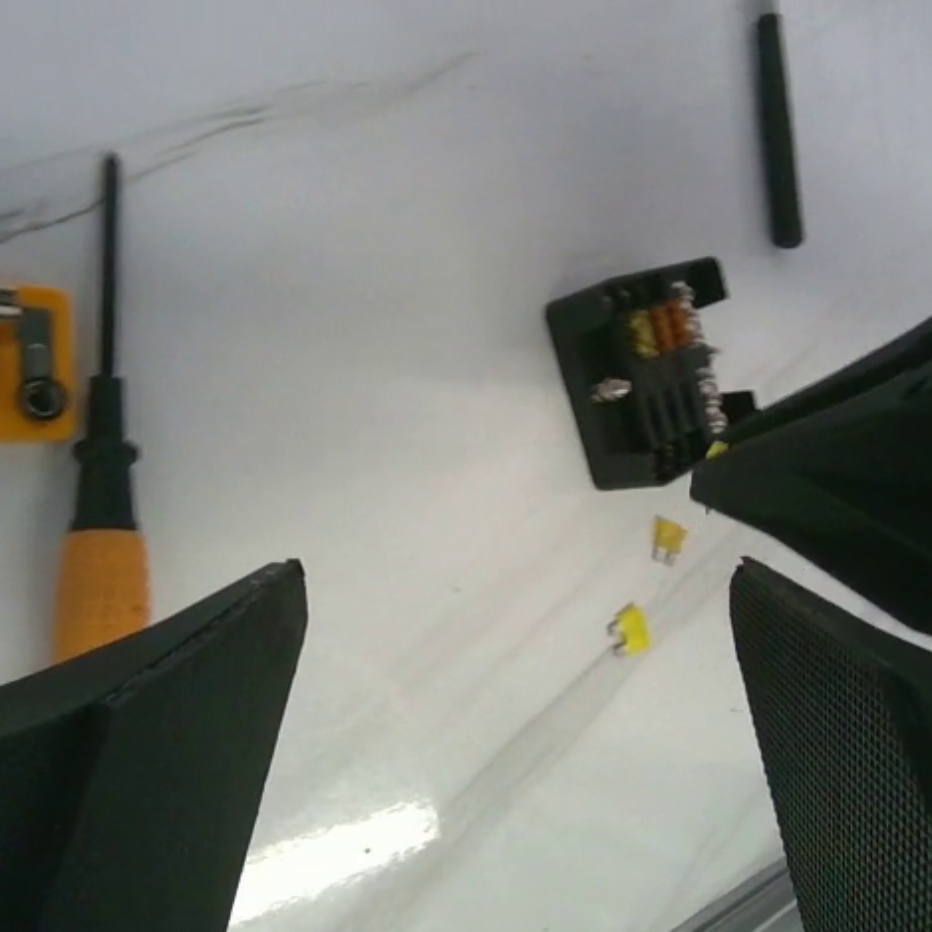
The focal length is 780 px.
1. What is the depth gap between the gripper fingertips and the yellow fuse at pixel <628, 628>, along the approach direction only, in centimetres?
The yellow fuse at pixel <628, 628> is 8.4 cm ahead.
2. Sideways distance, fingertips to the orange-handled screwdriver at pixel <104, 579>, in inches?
Best guess: 3.8 in to the left.
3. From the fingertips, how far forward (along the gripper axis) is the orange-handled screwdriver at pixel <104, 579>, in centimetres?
2.2 cm more.
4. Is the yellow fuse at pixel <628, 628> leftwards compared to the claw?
No
